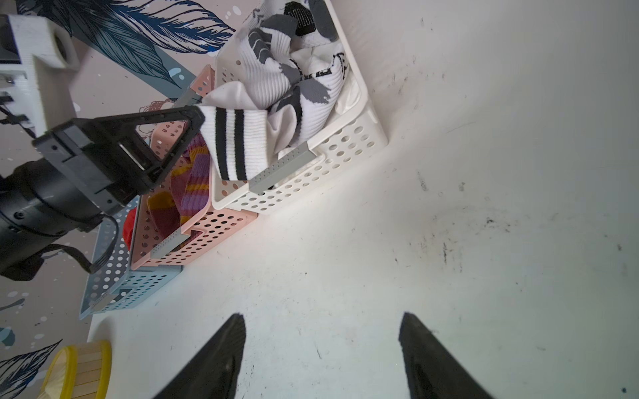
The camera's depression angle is 51°.
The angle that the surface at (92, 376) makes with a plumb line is 4°.
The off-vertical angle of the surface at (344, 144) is 5°.
